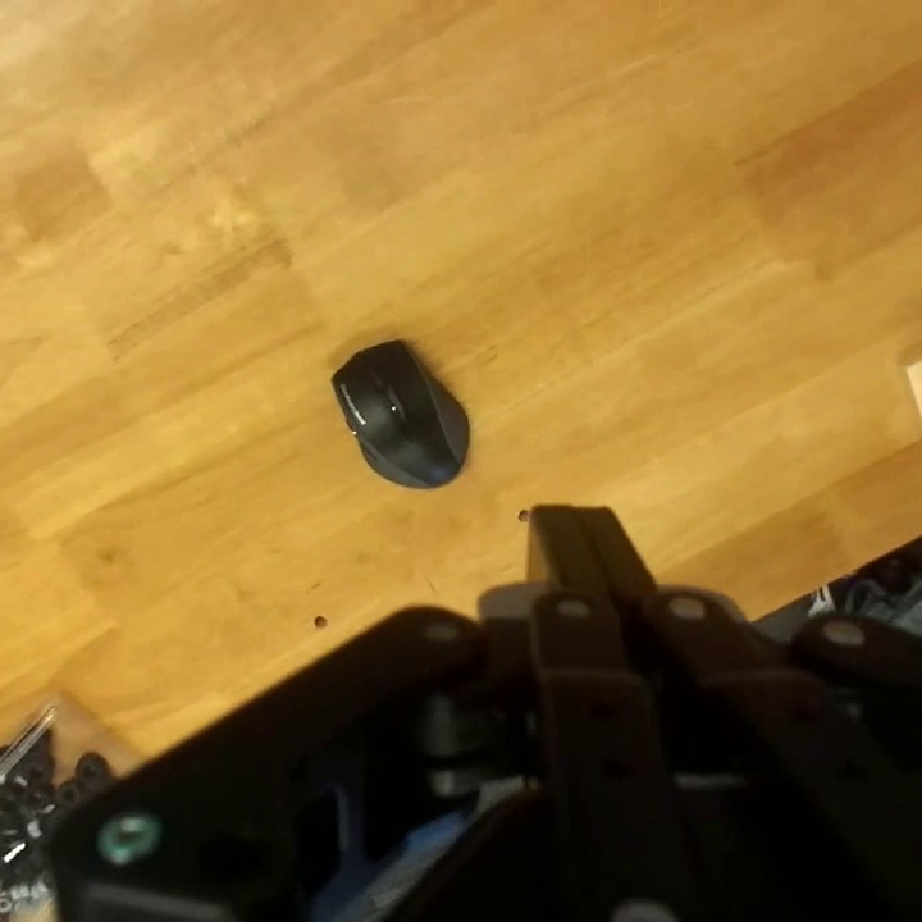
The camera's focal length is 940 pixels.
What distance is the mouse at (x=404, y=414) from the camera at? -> It's about 59.5 centimetres away.
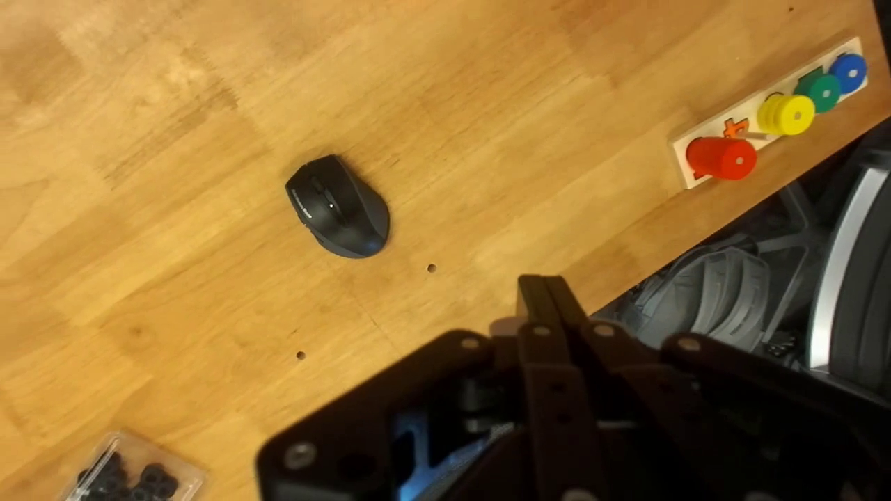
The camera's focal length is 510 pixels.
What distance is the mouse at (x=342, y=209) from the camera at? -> It's about 45.2 centimetres away.
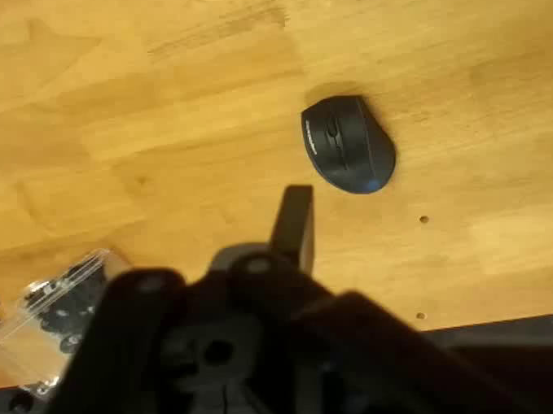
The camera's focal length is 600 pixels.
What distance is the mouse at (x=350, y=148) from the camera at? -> It's about 51.5 centimetres away.
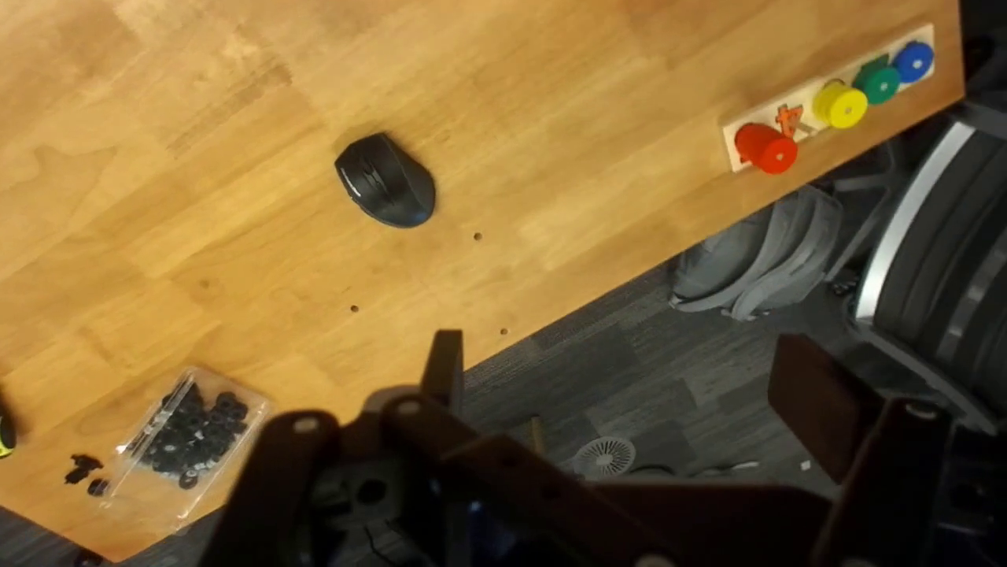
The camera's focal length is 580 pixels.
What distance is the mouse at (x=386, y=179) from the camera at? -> It's about 53.5 centimetres away.
